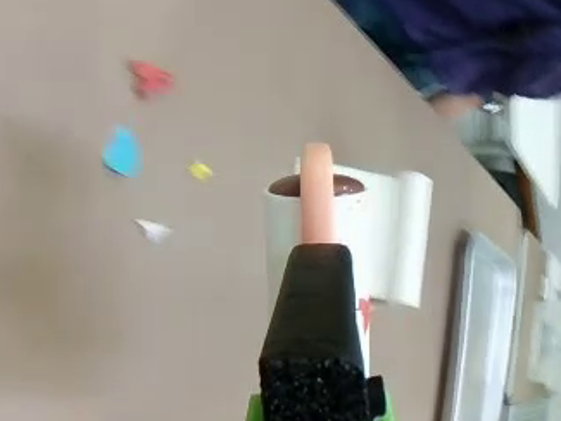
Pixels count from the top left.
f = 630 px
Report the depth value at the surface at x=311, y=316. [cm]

About 12.7 cm.

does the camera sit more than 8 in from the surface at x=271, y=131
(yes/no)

Yes.

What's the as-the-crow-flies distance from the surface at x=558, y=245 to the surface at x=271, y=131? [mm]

About 3765 mm.

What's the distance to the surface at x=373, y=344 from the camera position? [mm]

About 646 mm.

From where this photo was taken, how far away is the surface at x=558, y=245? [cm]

About 378.2 cm.

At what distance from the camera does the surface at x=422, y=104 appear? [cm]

About 76.2 cm.

